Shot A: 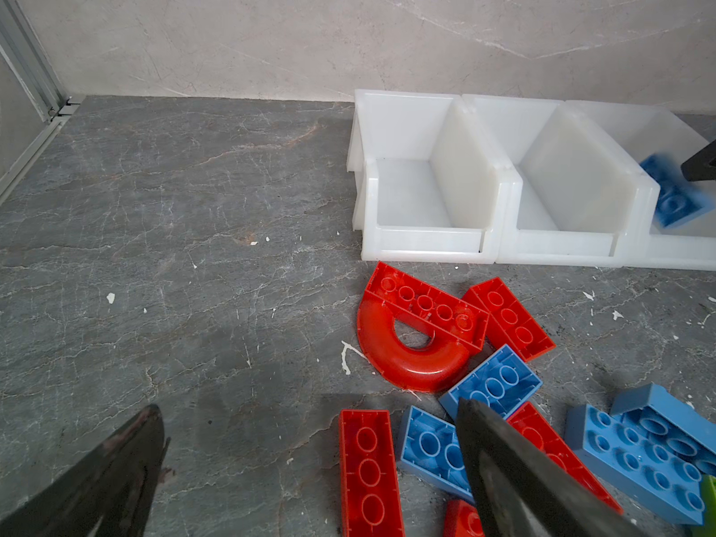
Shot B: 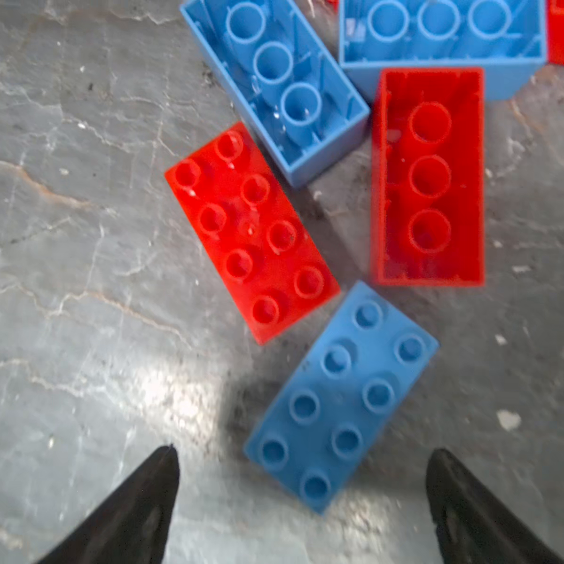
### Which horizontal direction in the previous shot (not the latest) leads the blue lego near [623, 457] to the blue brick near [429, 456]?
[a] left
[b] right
[a]

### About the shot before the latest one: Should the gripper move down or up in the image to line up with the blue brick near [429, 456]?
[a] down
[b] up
[a]

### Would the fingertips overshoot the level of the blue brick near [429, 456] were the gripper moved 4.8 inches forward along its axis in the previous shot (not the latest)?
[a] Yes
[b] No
[a]

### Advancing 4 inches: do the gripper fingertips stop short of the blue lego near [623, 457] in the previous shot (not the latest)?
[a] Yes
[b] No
[b]

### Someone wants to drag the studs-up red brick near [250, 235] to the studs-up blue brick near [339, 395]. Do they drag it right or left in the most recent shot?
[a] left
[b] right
[b]

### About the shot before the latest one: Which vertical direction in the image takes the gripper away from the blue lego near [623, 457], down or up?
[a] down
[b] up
[b]

